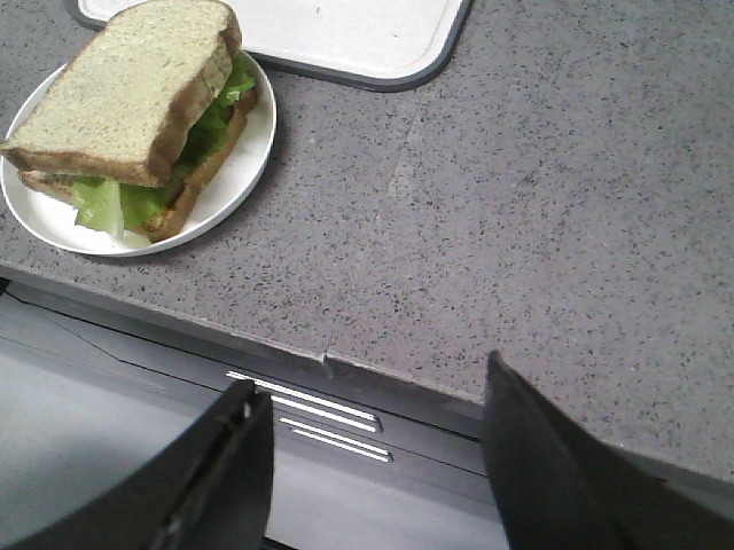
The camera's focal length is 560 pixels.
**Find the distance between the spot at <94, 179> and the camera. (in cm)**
About 33.7 centimetres.

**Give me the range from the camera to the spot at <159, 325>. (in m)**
About 0.366 metres.

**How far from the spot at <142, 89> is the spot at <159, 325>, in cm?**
About 14.6 centimetres.

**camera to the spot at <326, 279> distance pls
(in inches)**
About 13.2 inches.

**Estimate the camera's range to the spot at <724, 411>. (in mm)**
About 283 millimetres.

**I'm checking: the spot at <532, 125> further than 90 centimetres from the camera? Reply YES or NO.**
NO.

